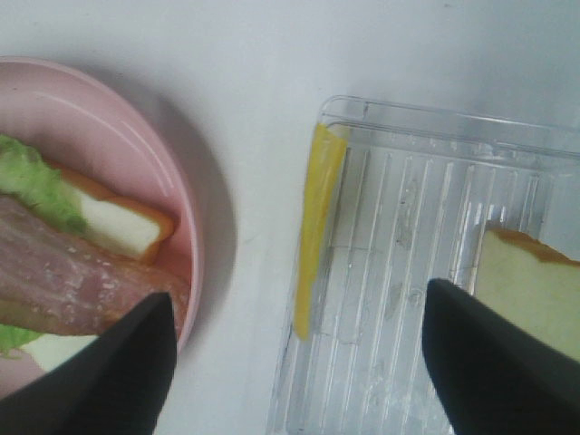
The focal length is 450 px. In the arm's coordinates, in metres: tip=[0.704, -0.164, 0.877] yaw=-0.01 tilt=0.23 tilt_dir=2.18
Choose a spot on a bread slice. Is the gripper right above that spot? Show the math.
Bread slice: pixel (528, 281)
Going straight down, the gripper lands at: (311, 239)
Gap right in the picture ≈ 0.095 m
Gap up in the picture ≈ -0.017 m
Picture right, in the arm's axes = (cos(yaw), sin(yaw)) = (cos(-0.01), sin(-0.01)) = (1.000, -0.010)
Picture up, in the arm's axes = (-sin(yaw), cos(yaw)) = (0.010, 1.000)
Move = gap right * picture right + gap up * picture up = 0.095 * (1.000, -0.010) + (-0.017) * (0.010, 1.000) = (0.095, -0.018) m
New position = tip + move = (0.704, -0.164) + (0.095, -0.018) = (0.799, -0.182) m
Distance to move = sqrt(0.095^2 + (-0.018)^2) = 0.097 m
Lined up (within 0.02 m)? 0.097 >= 0.02, so no
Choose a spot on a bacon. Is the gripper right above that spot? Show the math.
Bacon: pixel (65, 285)
Going straight down, the gripper lands at: (311, 239)
Gap right in the picture ≈ -0.125 m
Gap up in the picture ≈ -0.031 m
Picture right, in the arm's axes = (cos(yaw), sin(yaw)) = (cos(-0.01), sin(-0.01)) = (1.000, -0.010)
Picture up, in the arm's axes = (-sin(yaw), cos(yaw)) = (0.010, 1.000)
Move = gap right * picture right + gap up * picture up = -0.125 * (1.000, -0.010) + (-0.031) * (0.010, 1.000) = (-0.125, -0.030) m
New position = tip + move = (0.704, -0.164) + (-0.125, -0.030) = (0.579, -0.194) m
Distance to move = sqrt((-0.125)^2 + (-0.030)^2) = 0.129 m
Lined up (within 0.02 m)? 0.129 >= 0.02, so no
